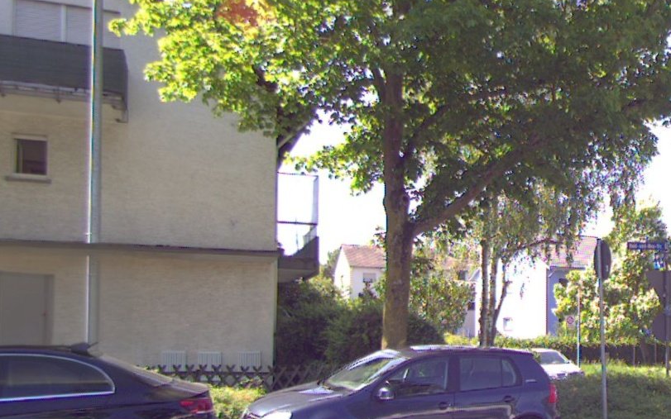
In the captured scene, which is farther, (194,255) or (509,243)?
(509,243)

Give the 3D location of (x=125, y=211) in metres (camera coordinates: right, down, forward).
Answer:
(-4.31, 0.10, 18.73)

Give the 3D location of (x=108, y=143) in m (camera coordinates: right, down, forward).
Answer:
(-4.60, -1.26, 18.88)

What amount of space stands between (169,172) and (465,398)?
10.9 meters

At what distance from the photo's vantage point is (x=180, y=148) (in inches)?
753

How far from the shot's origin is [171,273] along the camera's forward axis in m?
18.7

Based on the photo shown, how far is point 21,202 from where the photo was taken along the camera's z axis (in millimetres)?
18394

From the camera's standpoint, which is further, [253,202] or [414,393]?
[253,202]

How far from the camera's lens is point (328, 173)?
16317 millimetres

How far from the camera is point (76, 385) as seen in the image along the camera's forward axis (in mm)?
8731

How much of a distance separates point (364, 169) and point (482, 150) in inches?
94.1

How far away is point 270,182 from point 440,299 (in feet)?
24.9

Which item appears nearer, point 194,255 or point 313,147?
point 313,147

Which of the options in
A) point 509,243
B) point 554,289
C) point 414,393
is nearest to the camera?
point 414,393

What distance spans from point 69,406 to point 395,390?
3424 mm

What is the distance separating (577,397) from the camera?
12.6m

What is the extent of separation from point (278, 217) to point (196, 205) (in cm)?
221

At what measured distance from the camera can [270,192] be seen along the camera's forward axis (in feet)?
64.6

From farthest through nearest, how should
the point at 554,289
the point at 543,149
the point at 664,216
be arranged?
the point at 554,289
the point at 664,216
the point at 543,149

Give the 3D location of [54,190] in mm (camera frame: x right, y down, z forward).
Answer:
(-5600, -289, 18576)

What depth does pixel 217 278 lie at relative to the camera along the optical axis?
18.9 meters

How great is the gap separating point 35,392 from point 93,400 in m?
0.52

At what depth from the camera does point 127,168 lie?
1887cm
